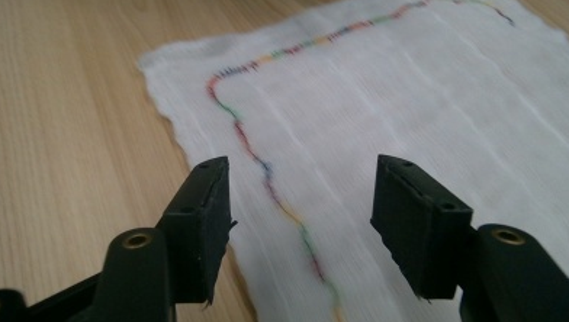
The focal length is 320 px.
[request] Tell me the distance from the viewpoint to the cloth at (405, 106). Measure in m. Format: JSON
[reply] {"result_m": 0.185}
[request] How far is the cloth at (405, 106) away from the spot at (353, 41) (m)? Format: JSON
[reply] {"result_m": 0.058}
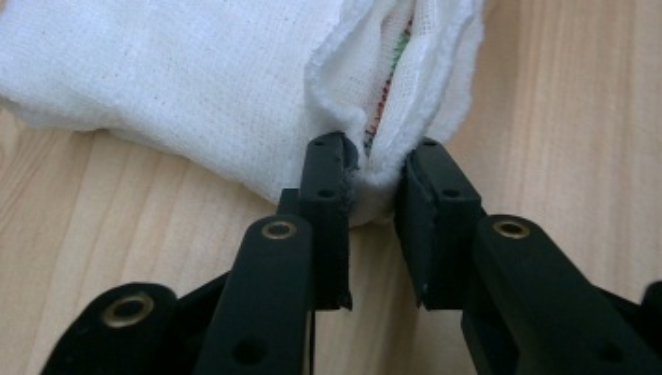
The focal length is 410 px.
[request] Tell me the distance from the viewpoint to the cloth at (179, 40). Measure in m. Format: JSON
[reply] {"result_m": 0.109}
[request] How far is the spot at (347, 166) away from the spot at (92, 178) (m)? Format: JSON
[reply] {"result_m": 0.089}
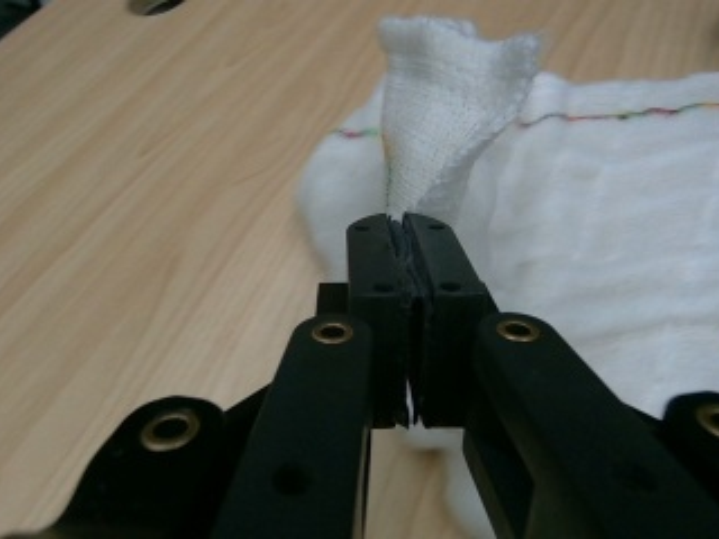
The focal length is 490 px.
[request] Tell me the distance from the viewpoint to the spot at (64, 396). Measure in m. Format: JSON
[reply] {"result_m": 0.192}
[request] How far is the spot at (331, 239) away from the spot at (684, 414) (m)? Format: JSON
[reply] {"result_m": 0.153}
